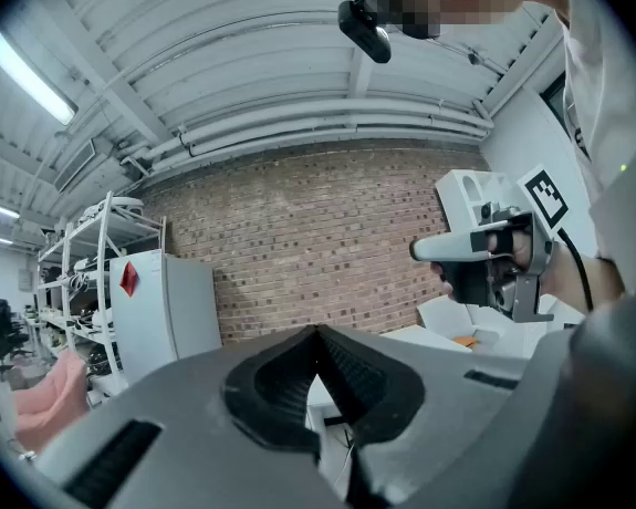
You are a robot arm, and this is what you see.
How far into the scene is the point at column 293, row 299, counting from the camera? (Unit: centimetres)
123.3 cm
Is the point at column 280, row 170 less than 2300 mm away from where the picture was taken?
Yes
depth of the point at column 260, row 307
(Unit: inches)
47.9 in
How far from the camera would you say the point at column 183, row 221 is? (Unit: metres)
1.276 m
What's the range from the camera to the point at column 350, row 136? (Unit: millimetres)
1426 mm
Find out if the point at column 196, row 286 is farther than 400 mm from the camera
Yes
